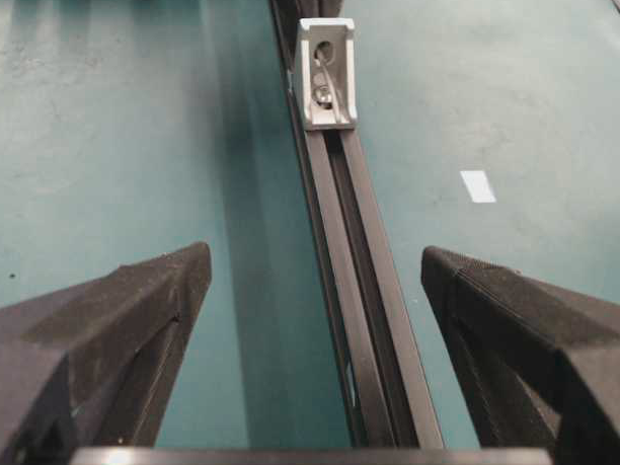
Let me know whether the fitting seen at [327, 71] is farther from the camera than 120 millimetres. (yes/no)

Yes.

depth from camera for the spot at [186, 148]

259 millimetres.

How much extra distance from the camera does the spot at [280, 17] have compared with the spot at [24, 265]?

41 millimetres.

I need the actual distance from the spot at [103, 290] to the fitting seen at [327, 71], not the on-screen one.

138 millimetres.

